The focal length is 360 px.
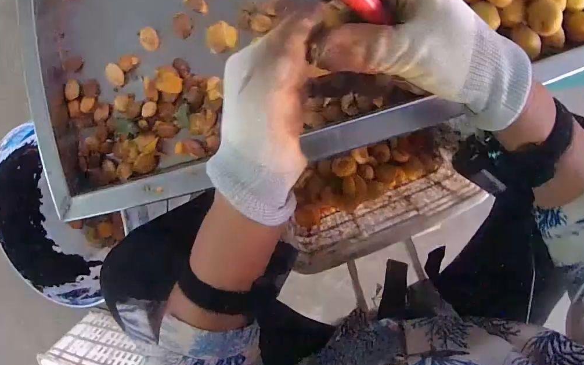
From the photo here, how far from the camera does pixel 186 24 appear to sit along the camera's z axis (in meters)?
0.34

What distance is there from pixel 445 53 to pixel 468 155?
0.401 feet

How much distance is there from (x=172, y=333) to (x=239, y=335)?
0.05 m

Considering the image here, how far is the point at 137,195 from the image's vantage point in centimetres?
33.2

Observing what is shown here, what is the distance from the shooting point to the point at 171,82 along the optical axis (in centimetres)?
35.3

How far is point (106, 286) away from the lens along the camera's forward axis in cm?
30.8

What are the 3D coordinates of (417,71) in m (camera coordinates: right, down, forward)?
(0.068, -0.058, 0.176)

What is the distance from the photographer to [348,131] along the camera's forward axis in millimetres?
317

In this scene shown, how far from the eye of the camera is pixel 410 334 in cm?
31.4

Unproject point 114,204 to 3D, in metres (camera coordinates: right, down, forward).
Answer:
(-0.181, 0.029, 0.335)

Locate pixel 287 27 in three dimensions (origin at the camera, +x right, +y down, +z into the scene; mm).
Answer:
(-2, -78, 168)

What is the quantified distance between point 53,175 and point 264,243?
26.1cm

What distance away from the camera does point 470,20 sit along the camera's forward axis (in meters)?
0.17

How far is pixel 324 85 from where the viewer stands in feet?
1.11

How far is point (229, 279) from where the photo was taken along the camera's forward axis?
0.24 metres
